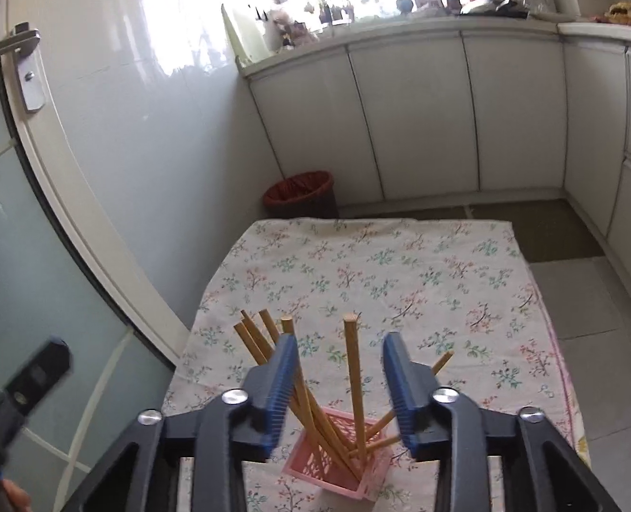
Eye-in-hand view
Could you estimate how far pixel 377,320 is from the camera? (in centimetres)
Roughly 43.1 centimetres.
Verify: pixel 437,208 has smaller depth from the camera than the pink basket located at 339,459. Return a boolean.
false
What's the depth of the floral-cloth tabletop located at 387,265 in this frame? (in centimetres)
Maybe 51.2 centimetres.
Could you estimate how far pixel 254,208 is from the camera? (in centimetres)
99.0 centimetres, roughly.
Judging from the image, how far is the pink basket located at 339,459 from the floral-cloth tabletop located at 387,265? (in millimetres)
Estimated: 351 millimetres.
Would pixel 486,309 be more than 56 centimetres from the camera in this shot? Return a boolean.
false
